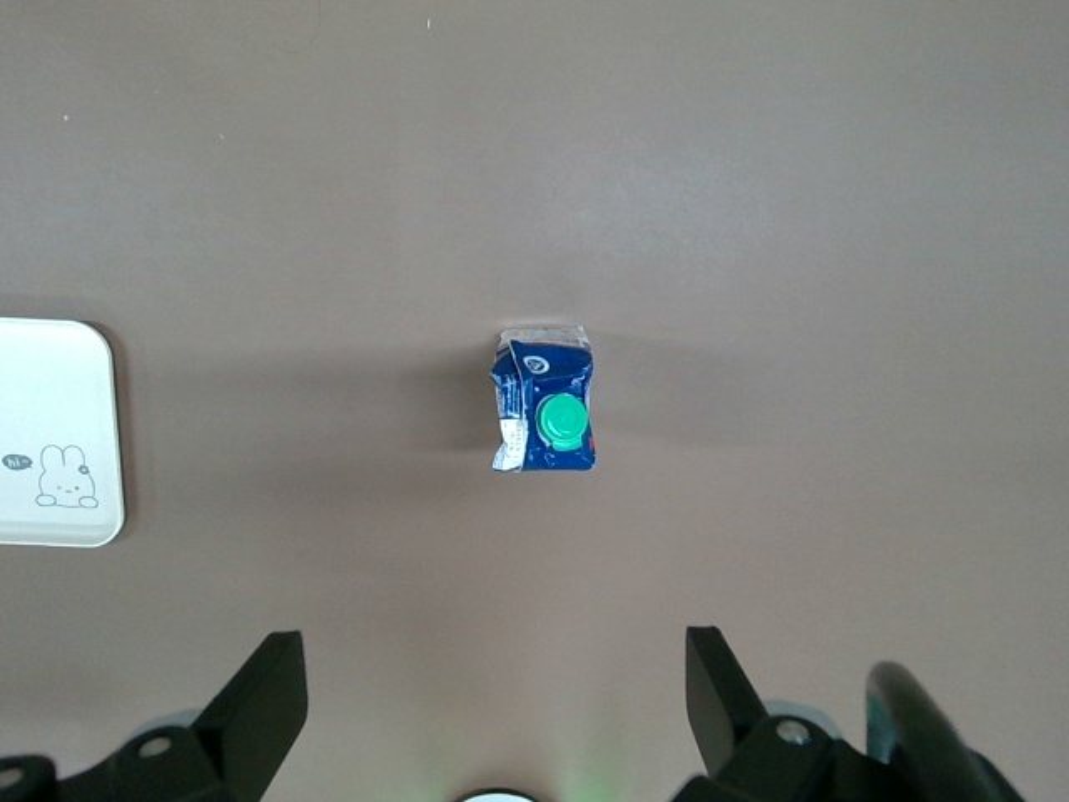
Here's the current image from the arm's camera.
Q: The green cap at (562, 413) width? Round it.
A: Approximately 0.03m.
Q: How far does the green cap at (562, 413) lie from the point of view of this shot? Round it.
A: Approximately 0.40m.
